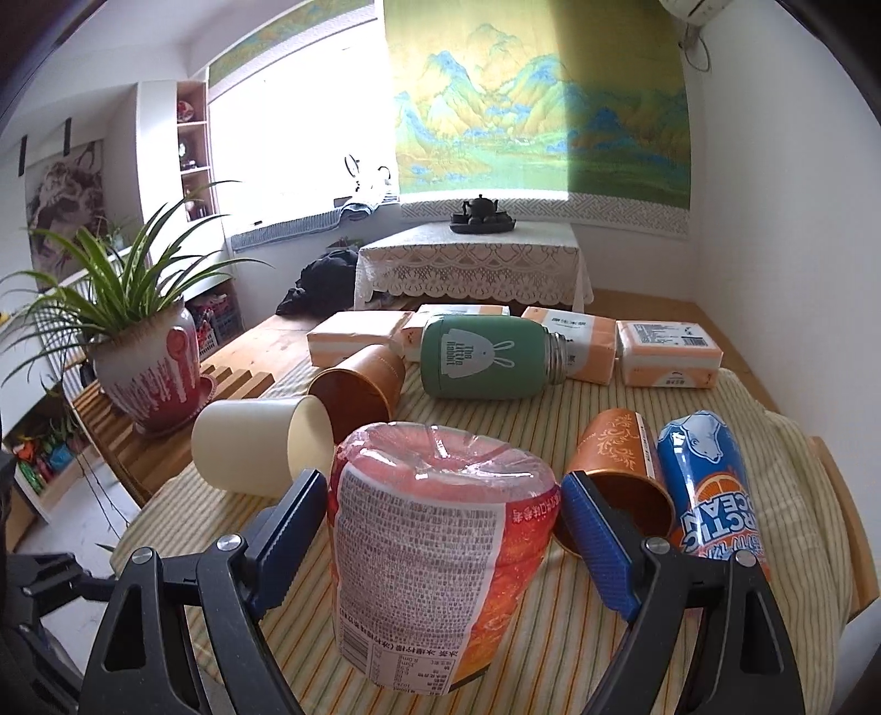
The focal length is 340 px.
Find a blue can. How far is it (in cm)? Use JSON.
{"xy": [711, 495], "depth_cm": 13.1}
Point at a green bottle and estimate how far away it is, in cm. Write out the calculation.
Position in the image: (485, 358)
Edges: (420, 356), (567, 356)
Size in the image = 567 - 420 = 147 px
Physical size ~ 12.6 cm
Depth = focal length * physical size / size in the image = 340 * 12.6 / 147 = 29.1 cm
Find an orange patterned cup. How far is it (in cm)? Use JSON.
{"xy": [617, 457], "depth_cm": 15.8}
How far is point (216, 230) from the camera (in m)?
1.923
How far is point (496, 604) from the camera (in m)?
0.091
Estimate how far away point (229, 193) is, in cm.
199.1
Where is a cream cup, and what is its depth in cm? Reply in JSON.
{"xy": [259, 446], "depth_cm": 19.1}
